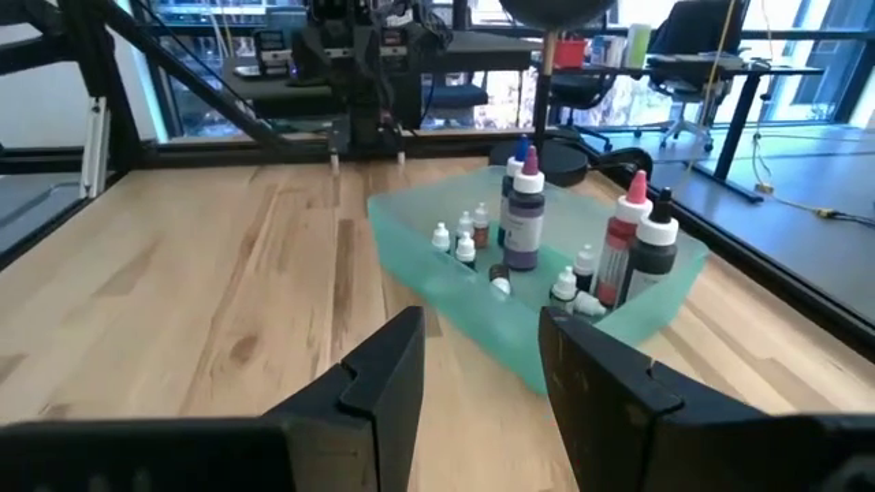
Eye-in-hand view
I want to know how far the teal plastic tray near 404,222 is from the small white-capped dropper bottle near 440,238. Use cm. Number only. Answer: 6.6
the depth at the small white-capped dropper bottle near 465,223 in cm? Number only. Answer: 45.4
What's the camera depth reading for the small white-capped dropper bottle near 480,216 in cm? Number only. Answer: 48.3
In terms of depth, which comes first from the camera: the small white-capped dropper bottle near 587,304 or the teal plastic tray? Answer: small white-capped dropper bottle
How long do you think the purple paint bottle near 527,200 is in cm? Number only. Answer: 11.8
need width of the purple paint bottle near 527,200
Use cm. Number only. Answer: 3.4
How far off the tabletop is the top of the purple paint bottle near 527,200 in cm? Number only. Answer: 9.2
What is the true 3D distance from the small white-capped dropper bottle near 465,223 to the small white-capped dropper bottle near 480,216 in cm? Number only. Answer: 3.5
